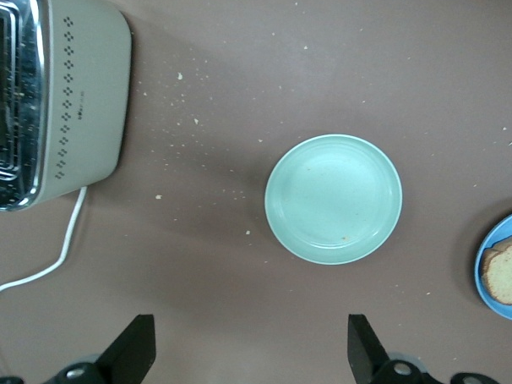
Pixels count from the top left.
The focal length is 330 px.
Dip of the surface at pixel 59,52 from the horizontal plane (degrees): 89
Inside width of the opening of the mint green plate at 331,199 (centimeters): 18.9
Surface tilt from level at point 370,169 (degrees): 15
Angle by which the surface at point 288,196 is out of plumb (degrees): 83
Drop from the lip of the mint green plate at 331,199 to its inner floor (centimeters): 1.7
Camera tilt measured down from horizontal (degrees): 74
